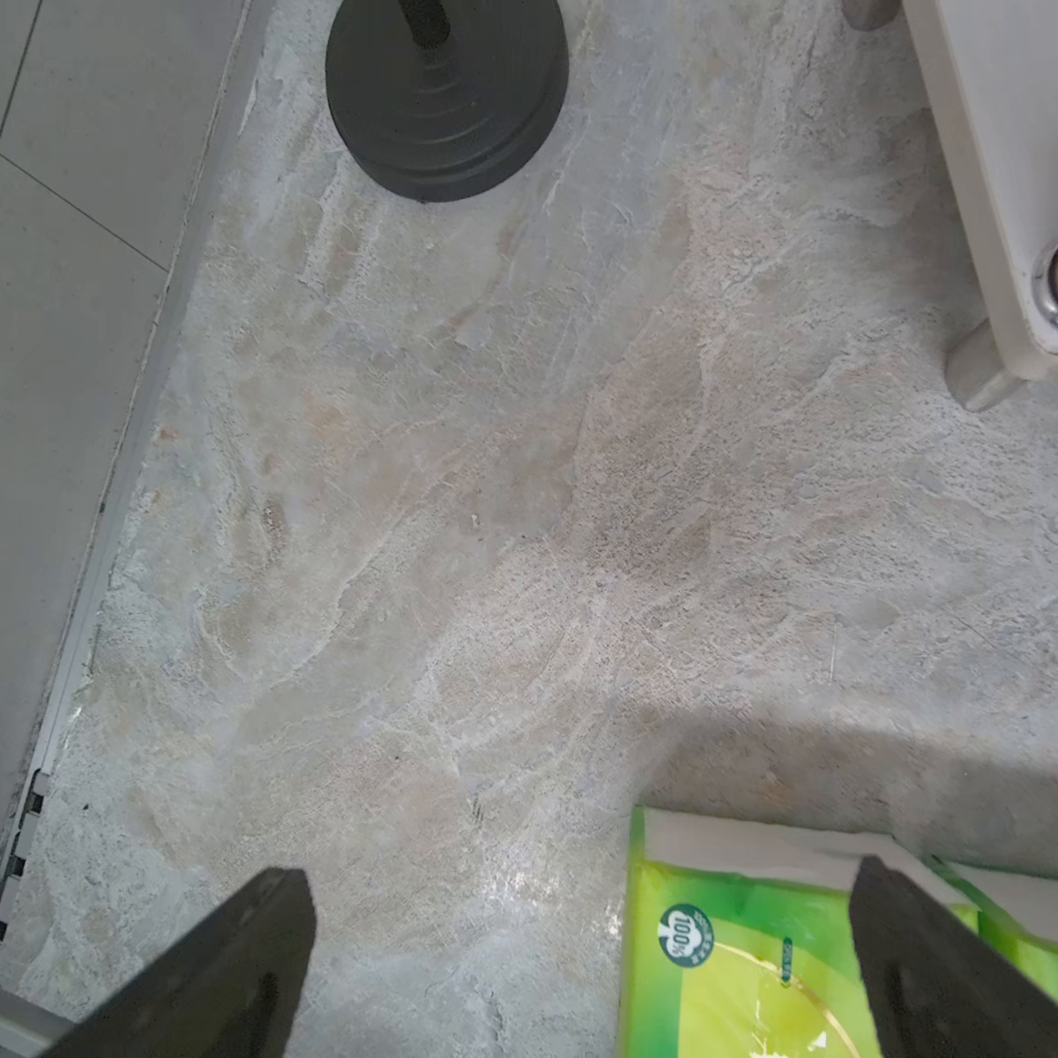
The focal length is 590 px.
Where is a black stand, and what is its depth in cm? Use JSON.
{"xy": [445, 82], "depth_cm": 25.4}
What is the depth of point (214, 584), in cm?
26.8
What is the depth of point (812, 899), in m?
0.167
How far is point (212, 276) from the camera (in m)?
0.282
